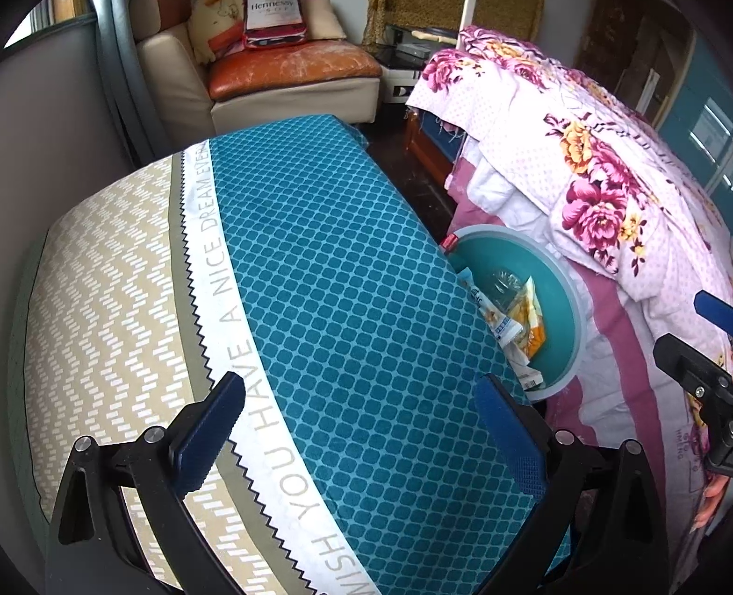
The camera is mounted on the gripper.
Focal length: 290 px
Is the surface at <200, 450> nearer to the point the photo was taken from than the surface at <500, 325>? Return JSON. Answer: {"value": true}
Is the surface at <404, 363> nearer to the point the photo was taken from than the surface at <291, 223>? Return JSON. Answer: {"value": true}
Is the surface at <393, 515> nearer to the point the photo was taken from than the surface at <215, 241>? Return JSON. Answer: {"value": true}
